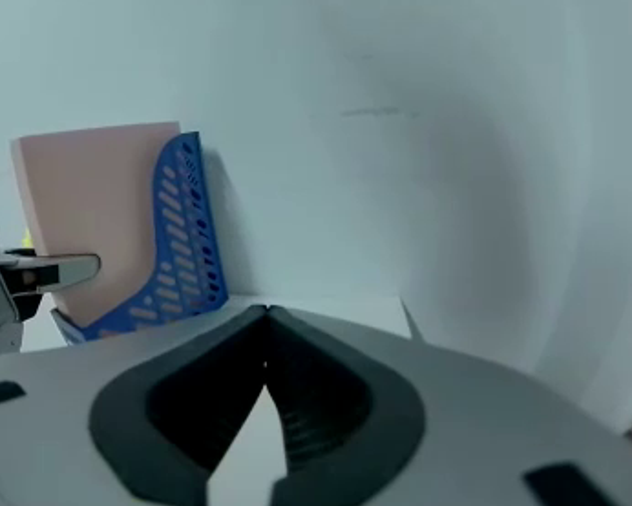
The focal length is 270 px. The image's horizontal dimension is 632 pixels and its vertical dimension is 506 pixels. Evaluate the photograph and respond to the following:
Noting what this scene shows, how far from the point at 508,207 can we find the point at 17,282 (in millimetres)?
630

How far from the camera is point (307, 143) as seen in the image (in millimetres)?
385

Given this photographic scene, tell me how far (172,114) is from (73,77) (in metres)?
0.27

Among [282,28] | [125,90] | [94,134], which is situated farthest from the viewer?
[125,90]

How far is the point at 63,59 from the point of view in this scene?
32.7 cm

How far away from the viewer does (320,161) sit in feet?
1.30

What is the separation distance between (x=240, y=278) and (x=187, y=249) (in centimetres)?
13.5

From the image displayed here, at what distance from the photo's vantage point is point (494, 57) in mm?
307

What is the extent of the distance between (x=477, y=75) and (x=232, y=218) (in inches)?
17.36

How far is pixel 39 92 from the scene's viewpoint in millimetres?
359

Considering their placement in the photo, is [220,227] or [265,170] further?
[220,227]

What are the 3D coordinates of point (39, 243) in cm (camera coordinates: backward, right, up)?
(-20.0, -27.4, -0.9)

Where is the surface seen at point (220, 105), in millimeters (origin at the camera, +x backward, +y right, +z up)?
(-365, -146, 225)

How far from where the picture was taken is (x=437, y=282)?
18.49 inches

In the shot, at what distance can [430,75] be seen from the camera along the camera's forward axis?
1.079 feet

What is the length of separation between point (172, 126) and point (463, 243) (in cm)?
48.7

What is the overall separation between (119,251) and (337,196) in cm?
31.1

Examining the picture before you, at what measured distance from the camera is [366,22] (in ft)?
0.98

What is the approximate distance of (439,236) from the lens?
434 millimetres

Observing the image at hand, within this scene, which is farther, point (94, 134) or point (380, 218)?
point (380, 218)

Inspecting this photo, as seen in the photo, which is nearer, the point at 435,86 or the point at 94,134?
the point at 94,134

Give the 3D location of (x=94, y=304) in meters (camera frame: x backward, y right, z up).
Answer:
(-0.258, -0.243, -0.072)

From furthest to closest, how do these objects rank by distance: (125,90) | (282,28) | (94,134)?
(125,90)
(282,28)
(94,134)
